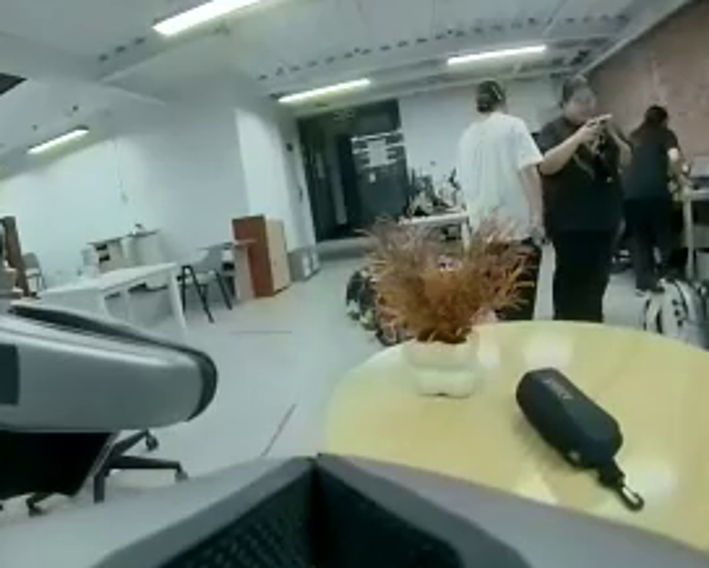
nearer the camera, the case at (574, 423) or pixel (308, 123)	case at (574, 423)
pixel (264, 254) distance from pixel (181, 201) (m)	1.2
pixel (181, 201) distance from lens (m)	4.3
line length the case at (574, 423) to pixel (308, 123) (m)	5.1
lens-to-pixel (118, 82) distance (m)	3.3
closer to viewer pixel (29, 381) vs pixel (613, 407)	pixel (29, 381)
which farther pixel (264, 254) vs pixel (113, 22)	pixel (264, 254)
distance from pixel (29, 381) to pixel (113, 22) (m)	3.7
